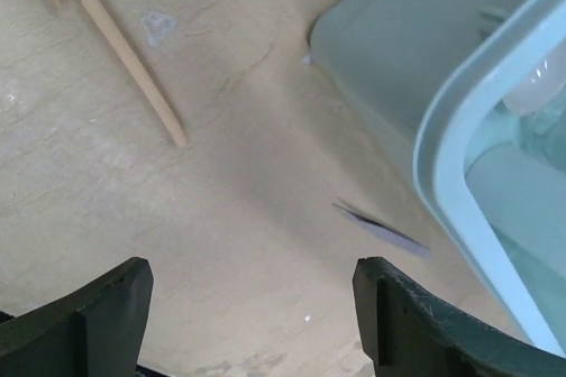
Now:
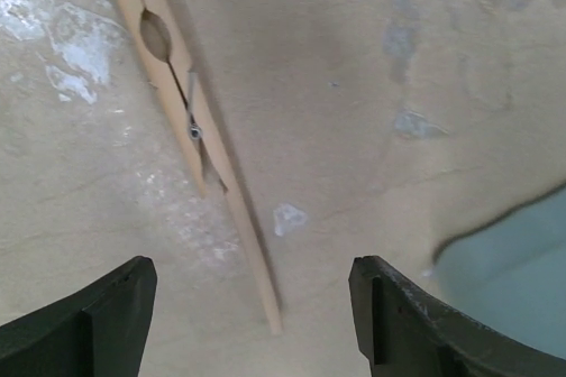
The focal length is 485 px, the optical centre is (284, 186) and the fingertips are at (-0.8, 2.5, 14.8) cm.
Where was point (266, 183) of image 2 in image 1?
out of view
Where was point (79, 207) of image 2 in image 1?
out of view
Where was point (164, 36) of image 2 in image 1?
out of view
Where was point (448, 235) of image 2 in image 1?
[314, 14]
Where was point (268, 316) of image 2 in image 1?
[174, 136]
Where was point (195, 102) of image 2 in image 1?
out of view
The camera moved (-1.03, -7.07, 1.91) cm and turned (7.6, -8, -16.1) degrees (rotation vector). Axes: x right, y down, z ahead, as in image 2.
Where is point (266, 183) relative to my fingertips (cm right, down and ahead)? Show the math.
In image 1: out of view, so can't triangulate
Depth ~ 21.7 cm
Right of the camera = (x - centre x) * depth / focal length = (266 - 284) * 21.7 / 485 = -0.8 cm
Down from the camera = (y - centre y) * depth / focal length = (183 - 186) * 21.7 / 485 = -0.1 cm
From the fingertips = (right, down, depth) - fingertips = (-0.8, -0.1, 21.7) - (-0.8, 2.5, 14.8) = (0.0, -2.6, 6.9) cm
Between the fingers? no
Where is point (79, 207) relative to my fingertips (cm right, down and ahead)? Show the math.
In image 1: out of view, so can't triangulate
Depth ~ 20.8 cm
Right of the camera = (x - centre x) * depth / focal length = (79 - 284) * 20.8 / 485 = -8.8 cm
Down from the camera = (y - centre y) * depth / focal length = (207 - 186) * 20.8 / 485 = 0.9 cm
From the fingertips = (right, down, depth) - fingertips = (-8.8, 0.9, 20.8) - (-0.8, 2.5, 14.8) = (-8.0, -1.6, 6.0) cm
Between the fingers? no
